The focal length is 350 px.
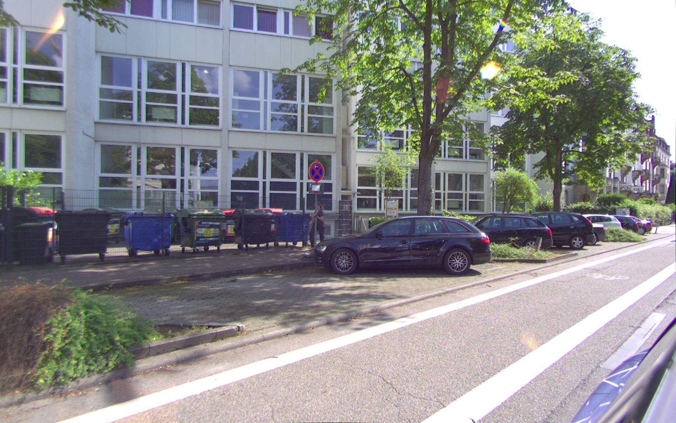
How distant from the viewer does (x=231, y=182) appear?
16376 millimetres

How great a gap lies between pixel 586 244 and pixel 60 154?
842 inches

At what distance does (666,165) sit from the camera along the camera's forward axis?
2875 inches

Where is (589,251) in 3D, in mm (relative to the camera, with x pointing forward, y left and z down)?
(13443, -9853, 1624)

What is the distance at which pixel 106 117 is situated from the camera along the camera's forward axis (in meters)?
16.2

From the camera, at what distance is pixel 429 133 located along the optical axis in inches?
461

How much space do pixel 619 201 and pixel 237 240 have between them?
3620 centimetres

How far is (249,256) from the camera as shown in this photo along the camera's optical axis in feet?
36.3

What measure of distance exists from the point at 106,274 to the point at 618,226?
24.5m

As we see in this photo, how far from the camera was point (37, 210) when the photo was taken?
9713mm

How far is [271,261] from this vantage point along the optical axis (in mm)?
10188

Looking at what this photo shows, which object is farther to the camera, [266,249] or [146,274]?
[266,249]

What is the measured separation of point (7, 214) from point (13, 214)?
177 cm

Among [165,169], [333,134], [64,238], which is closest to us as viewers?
[64,238]

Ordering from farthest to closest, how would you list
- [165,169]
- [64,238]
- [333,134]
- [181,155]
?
[165,169], [333,134], [181,155], [64,238]

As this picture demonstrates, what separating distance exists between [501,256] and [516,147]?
44.1 ft

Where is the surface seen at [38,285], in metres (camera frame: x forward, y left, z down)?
(6.89, 5.81, 1.47)

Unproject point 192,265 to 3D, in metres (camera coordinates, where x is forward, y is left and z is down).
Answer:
(9.29, 3.74, 1.50)

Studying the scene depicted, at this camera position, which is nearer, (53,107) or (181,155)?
(53,107)

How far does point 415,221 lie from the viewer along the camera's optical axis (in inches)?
348

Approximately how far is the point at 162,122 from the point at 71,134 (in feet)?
11.7

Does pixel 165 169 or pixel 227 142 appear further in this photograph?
pixel 165 169

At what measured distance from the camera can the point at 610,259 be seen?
11404mm
